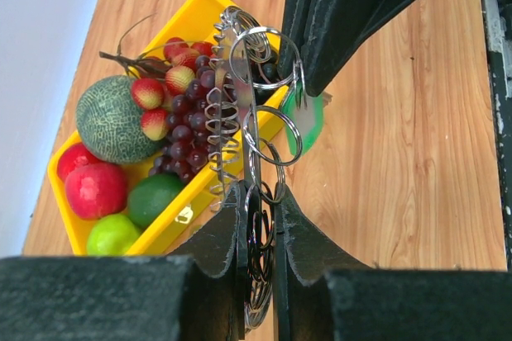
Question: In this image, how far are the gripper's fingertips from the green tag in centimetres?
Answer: 3.6

